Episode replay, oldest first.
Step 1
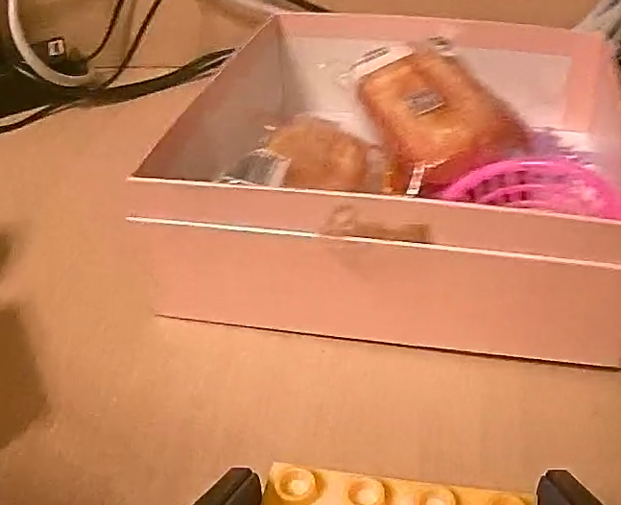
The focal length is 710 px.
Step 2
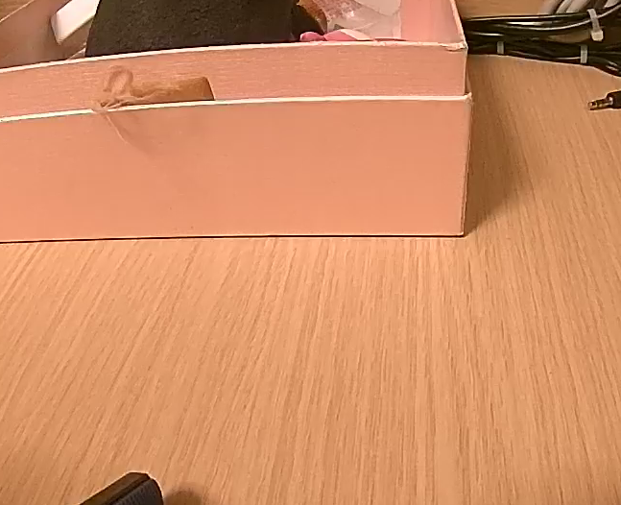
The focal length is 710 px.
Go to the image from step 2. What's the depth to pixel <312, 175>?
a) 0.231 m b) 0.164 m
a
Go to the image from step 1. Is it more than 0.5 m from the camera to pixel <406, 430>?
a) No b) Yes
a
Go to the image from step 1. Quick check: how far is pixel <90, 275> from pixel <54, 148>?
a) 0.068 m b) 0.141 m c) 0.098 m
b
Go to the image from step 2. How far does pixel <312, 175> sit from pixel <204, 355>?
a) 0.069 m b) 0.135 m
a
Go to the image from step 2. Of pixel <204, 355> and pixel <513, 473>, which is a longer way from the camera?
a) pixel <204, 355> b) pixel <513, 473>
a
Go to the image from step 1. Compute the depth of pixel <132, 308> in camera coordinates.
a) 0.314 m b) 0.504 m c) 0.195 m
a
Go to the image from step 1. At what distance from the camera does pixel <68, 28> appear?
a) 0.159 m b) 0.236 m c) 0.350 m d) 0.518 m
d
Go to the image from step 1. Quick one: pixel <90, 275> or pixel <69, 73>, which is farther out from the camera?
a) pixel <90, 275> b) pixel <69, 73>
b
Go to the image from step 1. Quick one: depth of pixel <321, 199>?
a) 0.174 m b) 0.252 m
b
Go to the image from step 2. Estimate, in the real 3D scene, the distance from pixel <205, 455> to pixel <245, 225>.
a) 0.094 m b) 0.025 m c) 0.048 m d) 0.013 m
a
